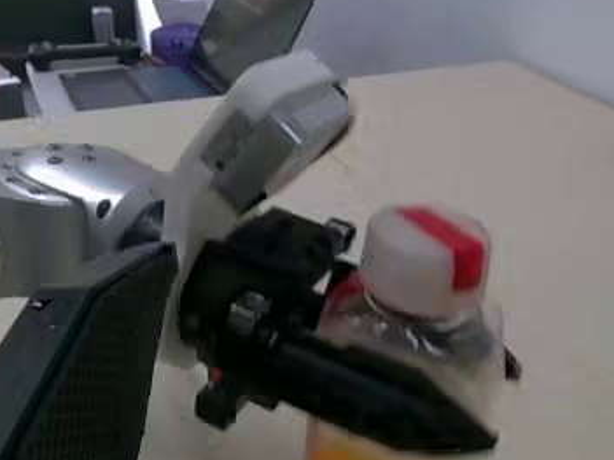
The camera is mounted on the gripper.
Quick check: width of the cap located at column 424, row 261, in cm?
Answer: 3.5 cm.
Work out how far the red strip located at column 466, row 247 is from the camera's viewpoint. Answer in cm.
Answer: 19.1 cm.
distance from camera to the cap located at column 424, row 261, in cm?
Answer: 18.9 cm.
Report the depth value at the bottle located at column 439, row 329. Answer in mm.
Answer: 197 mm.
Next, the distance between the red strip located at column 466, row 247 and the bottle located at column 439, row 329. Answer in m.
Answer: 0.025 m.
